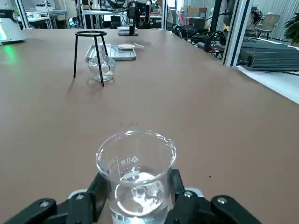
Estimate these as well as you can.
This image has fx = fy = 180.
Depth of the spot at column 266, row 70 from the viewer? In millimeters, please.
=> 676 millimeters
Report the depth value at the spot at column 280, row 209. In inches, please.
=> 7.9 inches
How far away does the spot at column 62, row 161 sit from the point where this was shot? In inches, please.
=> 9.8 inches
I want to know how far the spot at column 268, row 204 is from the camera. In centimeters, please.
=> 20.4 centimeters
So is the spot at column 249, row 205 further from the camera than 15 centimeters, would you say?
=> yes
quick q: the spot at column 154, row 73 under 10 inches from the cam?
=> no
